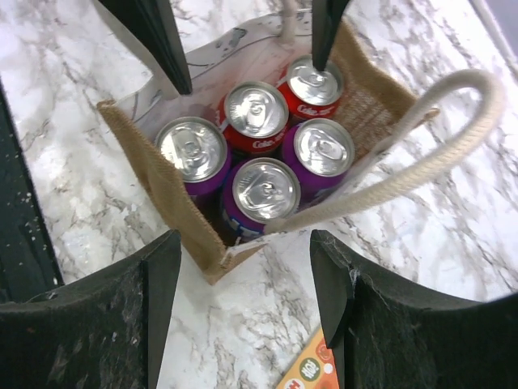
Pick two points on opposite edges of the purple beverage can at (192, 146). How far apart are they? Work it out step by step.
Actual span ≈ 6.3 cm
Edges: (175, 120), (220, 186)
Span in pixels = √((220 - 175)² + (186 - 120)²) = 80 px
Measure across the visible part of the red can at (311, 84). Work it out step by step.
Actual span ≈ 6.0 cm
Edges: (300, 56), (324, 118)
Span in pixels = √((324 - 300)² + (118 - 56)²) = 66 px
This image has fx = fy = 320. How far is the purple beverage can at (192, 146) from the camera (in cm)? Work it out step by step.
Depth = focal length × actual span / span in pixels = 320 × 6.3 / 80 = 25.2 cm
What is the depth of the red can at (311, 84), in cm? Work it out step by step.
Depth = focal length × actual span / span in pixels = 320 × 6.0 / 66 = 29.1 cm
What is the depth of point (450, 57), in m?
0.498
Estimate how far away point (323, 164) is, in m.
0.271
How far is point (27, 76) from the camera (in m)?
0.350
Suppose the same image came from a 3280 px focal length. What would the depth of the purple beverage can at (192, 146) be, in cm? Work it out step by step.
Depth = focal length × actual span / span in pixels = 3280 × 6.3 / 80 = 258.3 cm
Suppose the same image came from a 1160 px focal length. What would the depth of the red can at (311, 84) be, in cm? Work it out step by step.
Depth = focal length × actual span / span in pixels = 1160 × 6.0 / 66 = 105.5 cm
